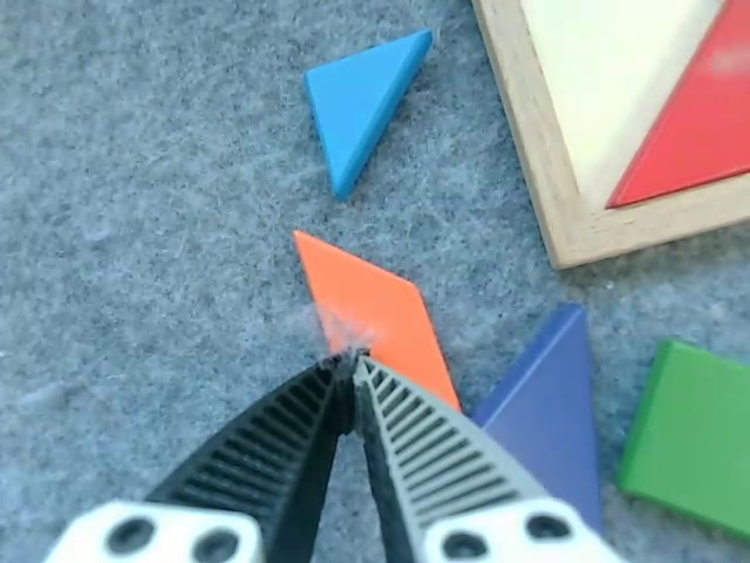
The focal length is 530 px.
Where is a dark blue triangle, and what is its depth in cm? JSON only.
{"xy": [545, 409], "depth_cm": 11.7}
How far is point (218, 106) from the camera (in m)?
0.15
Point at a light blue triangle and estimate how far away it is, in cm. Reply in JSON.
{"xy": [358, 100], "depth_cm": 13.4}
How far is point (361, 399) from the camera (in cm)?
11.1
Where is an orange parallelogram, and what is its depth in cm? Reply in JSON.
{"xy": [375, 316], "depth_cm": 12.7}
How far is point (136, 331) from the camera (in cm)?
14.7
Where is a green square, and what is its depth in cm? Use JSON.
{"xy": [691, 435], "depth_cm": 11.4}
